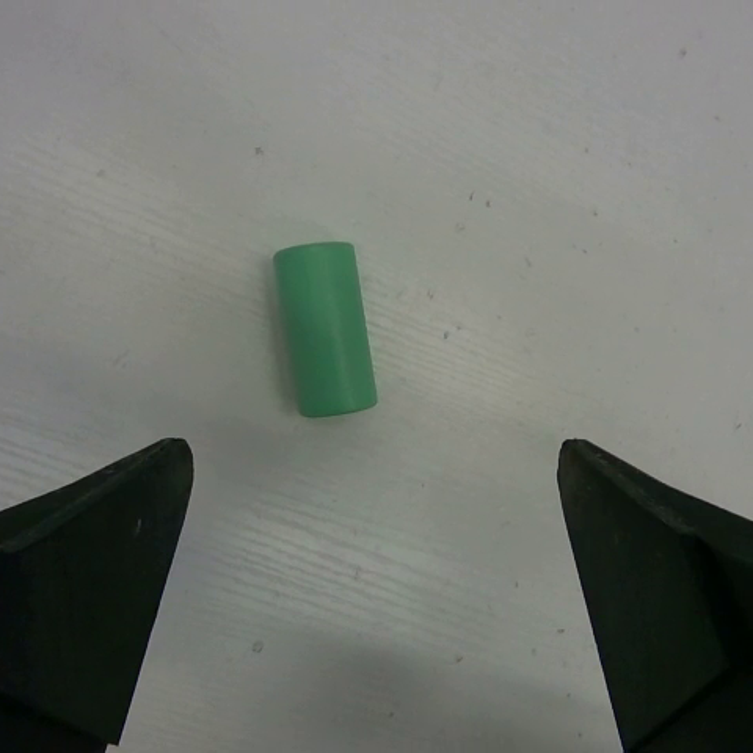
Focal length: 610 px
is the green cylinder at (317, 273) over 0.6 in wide Yes.
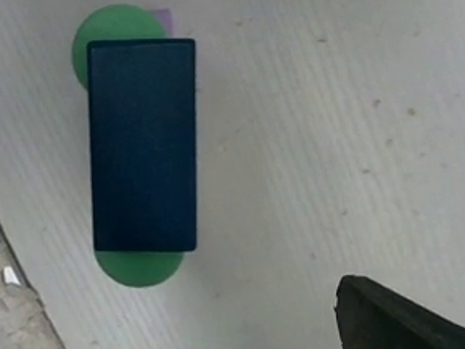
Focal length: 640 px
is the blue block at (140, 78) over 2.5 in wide No.
